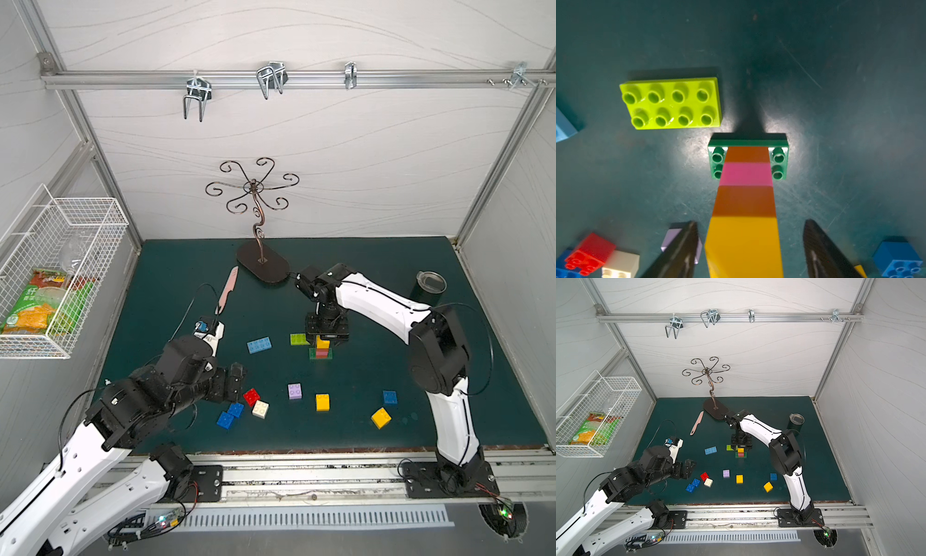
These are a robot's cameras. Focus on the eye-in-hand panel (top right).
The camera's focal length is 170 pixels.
Estimate how far from the lens the dark-green base brick at pixel (717, 156) is. Report lengths in millimetres.
Around 141 mm.
From where this photo was taken, how far away is the lego tower at pixel (744, 195)? Report lengths in millimetres.
Its depth is about 90 mm.
Please determine how far apart the lego tower at pixel (744, 195) and the dark-green base brick at pixel (717, 156) are. Report lengths in millimetres.
Somewhere around 56 mm.
the depth at the surface at (826, 147)? Report lengths in millimetres.
142 mm from the camera.
How far back from the lens is the surface at (720, 27)? Report lengths in millimetres.
106 mm.
Identify the one closer to the camera: the surface at (920, 67) or the surface at (577, 119).
That's the surface at (920, 67).
In terms of distance from the camera, does the surface at (617, 44) exceed the surface at (849, 162)? Write 1 for yes and 0 for no.
0
